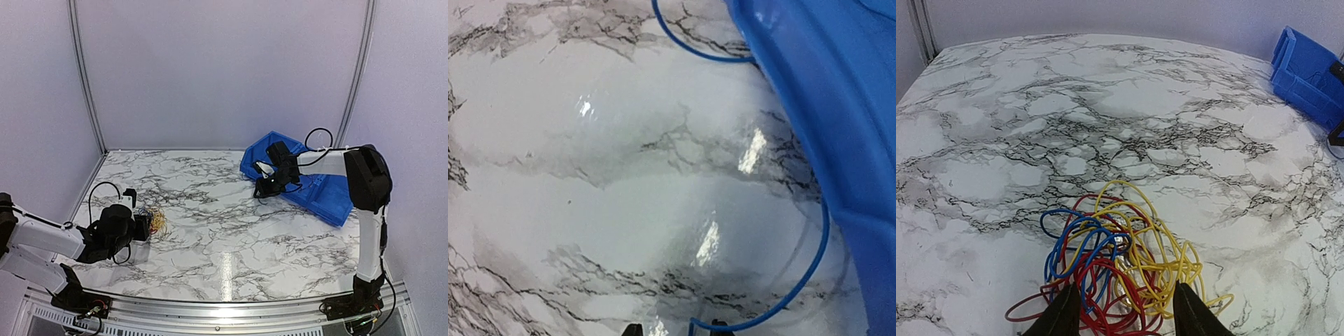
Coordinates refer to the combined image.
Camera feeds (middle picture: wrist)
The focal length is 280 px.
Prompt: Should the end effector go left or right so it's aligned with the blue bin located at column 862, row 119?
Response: right

